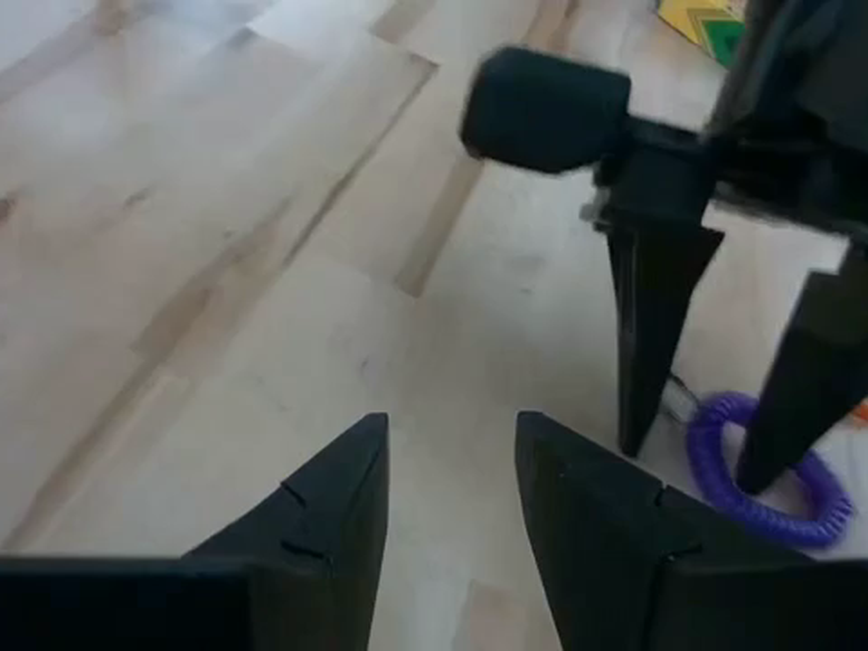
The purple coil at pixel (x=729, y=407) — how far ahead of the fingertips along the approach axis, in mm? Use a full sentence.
Projected onto the approach axis, the distance from the fingertips to the purple coil at pixel (x=729, y=407) comes to 82 millimeters.

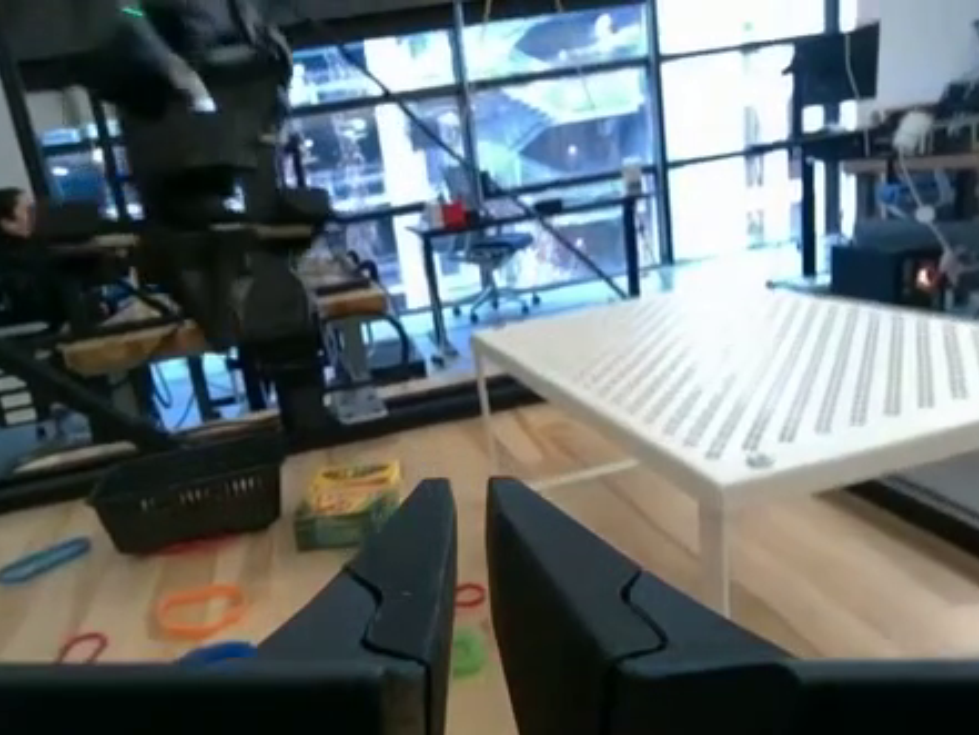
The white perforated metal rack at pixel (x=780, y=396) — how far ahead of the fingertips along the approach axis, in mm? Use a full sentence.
Projected onto the approach axis, the distance from the fingertips to the white perforated metal rack at pixel (x=780, y=396) comes to 205 millimeters.

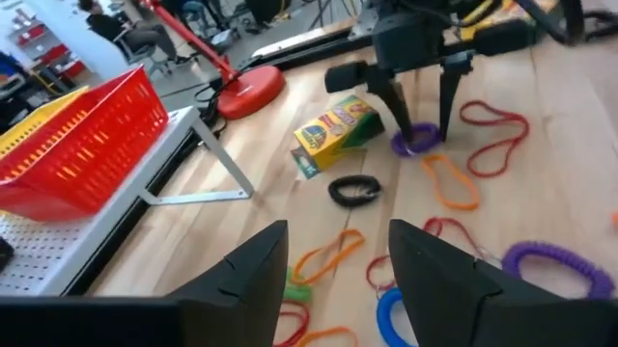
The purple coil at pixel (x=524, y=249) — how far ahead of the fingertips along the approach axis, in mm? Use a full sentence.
Projected onto the approach axis, the distance from the fingertips to the purple coil at pixel (x=524, y=249) comes to 89 millimeters.

